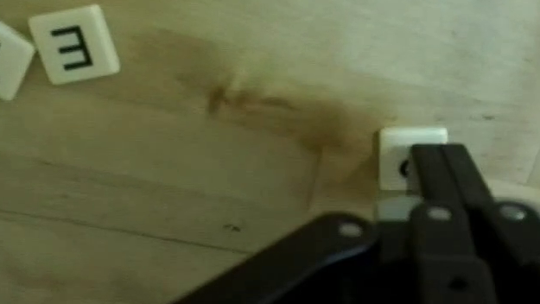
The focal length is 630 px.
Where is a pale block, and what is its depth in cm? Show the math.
Pixel: (71, 35)
Endpoints: (38, 52), (111, 38)
Size in the image = sqrt((111 - 38)^2 + (52 - 38)^2) = 74 px
Real size: about 2.0 cm
Depth = focal length * real size / size in the image = 630 * 2.0 / 74 = 17.0 cm
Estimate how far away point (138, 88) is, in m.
0.174
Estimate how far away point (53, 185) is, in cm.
18.6
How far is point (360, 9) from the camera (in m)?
0.165
